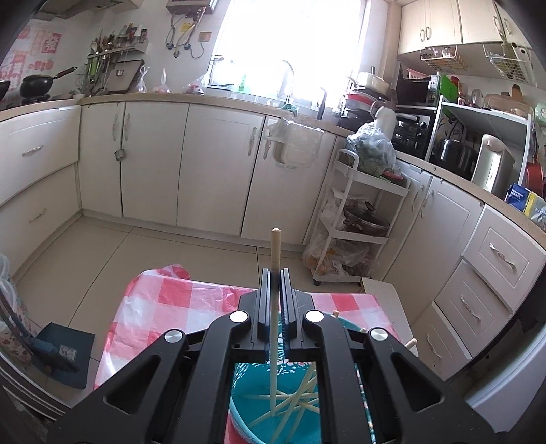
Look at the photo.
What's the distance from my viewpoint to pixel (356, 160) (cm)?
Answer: That's 79.3 cm.
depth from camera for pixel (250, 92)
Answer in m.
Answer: Looks like 1.326 m.
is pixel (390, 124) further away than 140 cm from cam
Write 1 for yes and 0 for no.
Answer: 0
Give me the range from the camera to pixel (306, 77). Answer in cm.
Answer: It's 130.3 cm away.
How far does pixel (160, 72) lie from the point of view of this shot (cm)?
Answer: I'd say 92.5 cm.
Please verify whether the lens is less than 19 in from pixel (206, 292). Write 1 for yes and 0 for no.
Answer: 1
